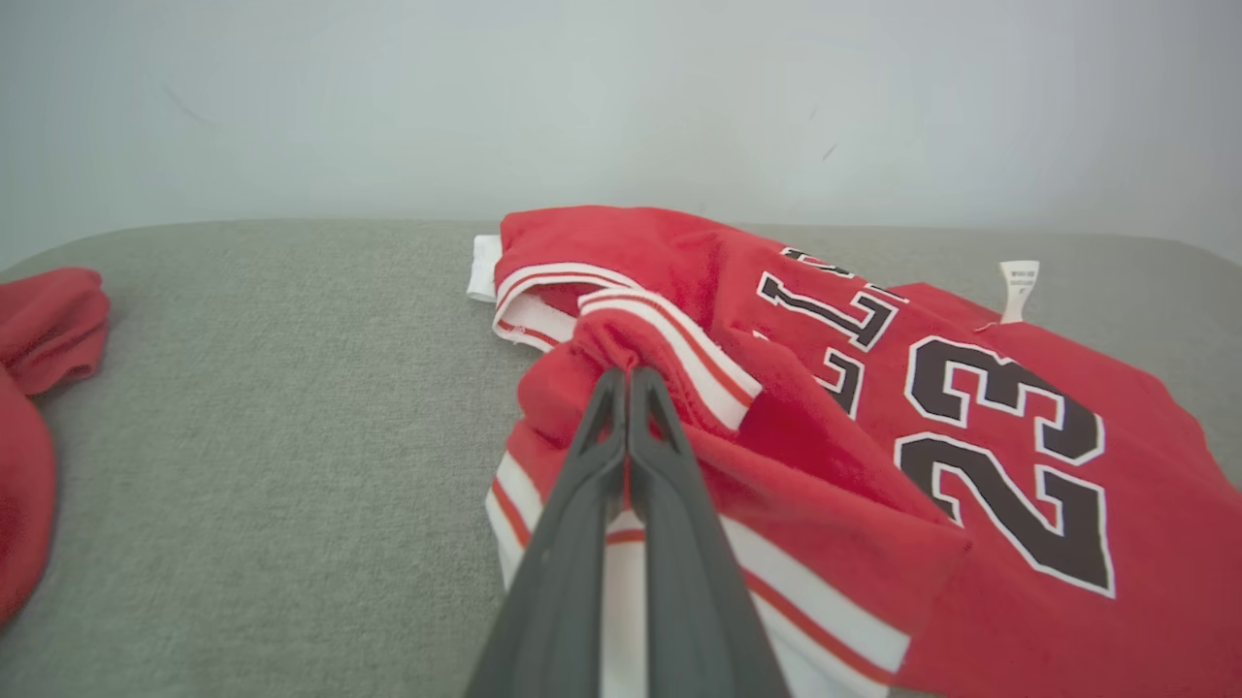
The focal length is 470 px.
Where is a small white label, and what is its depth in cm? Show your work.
Pixel: (1020, 272)
Edges: (1019, 261), (1019, 321)
Apparent size = 321 - 261 = 60 px
Actual size: about 2.9 cm
Depth = focal length * actual size / apparent size = 470 * 2.9 / 60 = 22.7 cm
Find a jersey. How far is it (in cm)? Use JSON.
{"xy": [976, 500], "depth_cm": 16.7}
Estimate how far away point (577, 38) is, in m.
0.36
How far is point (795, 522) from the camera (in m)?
0.11
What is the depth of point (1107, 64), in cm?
42.3
